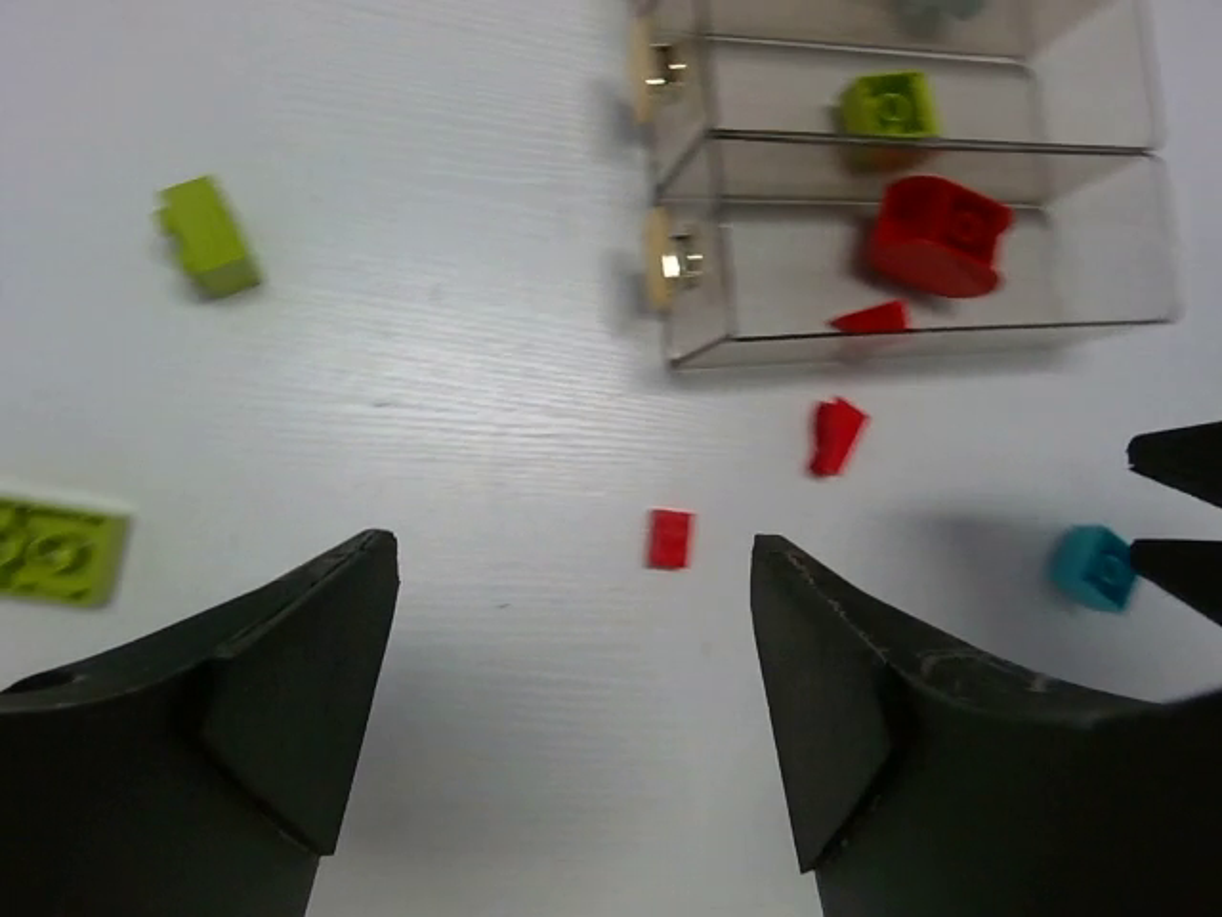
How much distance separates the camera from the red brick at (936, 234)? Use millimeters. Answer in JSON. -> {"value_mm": 324}
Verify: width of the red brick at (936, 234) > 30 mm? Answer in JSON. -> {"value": true}
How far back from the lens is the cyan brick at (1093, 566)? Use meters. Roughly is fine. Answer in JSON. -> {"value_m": 0.36}
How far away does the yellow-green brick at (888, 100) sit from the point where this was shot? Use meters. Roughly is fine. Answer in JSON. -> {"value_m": 0.35}
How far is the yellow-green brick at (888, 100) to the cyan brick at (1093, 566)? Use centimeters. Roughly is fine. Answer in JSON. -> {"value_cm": 24}
